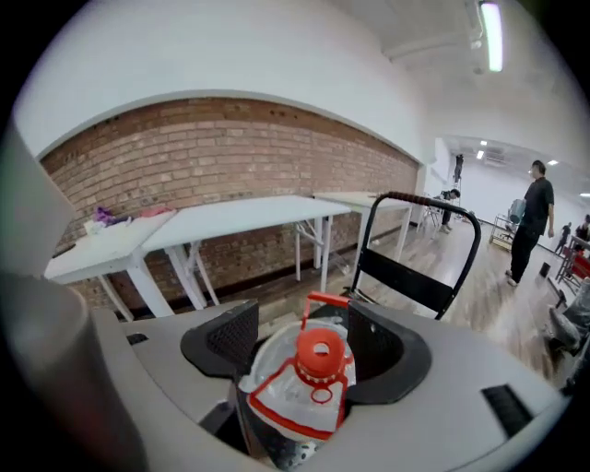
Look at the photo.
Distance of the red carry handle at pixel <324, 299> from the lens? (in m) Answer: approx. 0.229 metres
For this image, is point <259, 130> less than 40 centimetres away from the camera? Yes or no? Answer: no
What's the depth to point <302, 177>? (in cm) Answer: approx. 107.8 centimetres
